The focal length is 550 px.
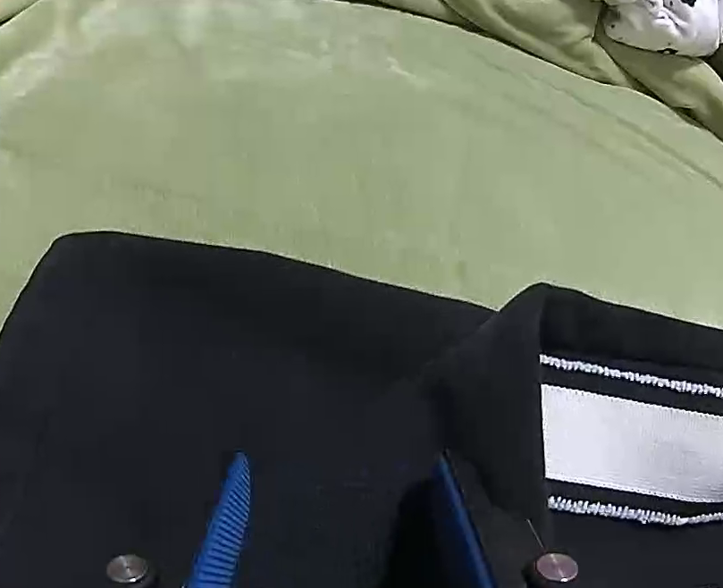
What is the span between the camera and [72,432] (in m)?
0.12

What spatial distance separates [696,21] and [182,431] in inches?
28.83

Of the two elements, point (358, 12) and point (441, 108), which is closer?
point (441, 108)

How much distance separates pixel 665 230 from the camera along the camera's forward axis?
12.88 inches

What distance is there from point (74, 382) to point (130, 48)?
1.054ft

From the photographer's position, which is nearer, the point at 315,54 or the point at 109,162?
the point at 109,162

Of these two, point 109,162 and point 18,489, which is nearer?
point 18,489

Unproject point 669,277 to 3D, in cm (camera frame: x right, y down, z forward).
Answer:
(17.7, -1.1, 28.1)

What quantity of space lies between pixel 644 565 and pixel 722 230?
1.115ft

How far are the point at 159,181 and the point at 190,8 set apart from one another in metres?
0.32

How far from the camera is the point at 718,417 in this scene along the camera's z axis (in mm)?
147

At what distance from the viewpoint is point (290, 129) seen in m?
0.30

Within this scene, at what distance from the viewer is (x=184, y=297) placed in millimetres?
155

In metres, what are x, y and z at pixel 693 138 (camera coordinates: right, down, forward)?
(0.399, -0.191, 0.554)

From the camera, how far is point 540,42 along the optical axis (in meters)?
0.60

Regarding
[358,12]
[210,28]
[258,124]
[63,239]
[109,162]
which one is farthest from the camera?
[358,12]

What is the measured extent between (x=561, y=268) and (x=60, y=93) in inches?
11.99

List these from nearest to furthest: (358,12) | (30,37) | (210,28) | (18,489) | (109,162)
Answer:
(18,489) → (109,162) → (30,37) → (210,28) → (358,12)

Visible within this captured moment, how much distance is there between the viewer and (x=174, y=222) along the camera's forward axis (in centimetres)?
21.5

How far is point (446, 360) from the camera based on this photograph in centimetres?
15.1

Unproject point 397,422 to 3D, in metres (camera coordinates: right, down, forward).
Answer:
(0.009, 0.033, 0.137)

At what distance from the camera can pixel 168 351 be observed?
0.14 m

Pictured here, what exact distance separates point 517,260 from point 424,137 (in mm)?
121
